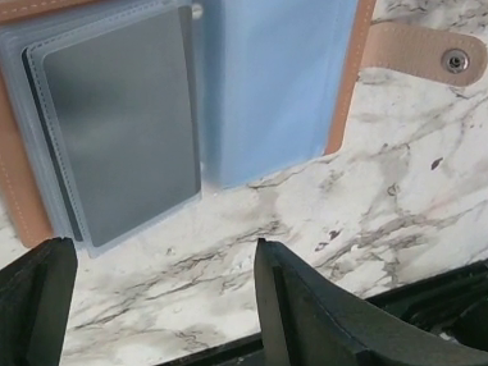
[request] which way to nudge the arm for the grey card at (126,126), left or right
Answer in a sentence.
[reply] Measured against the claw, the grey card at (126,126) lies left.
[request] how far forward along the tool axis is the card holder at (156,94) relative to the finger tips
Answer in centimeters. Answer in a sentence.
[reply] The forward offset of the card holder at (156,94) from the gripper's fingertips along the gripper's pointing direction is 5.6 cm.
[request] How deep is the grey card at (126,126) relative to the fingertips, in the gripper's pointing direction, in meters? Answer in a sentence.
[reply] The along-axis distance from the fingertips to the grey card at (126,126) works out to 0.048 m.
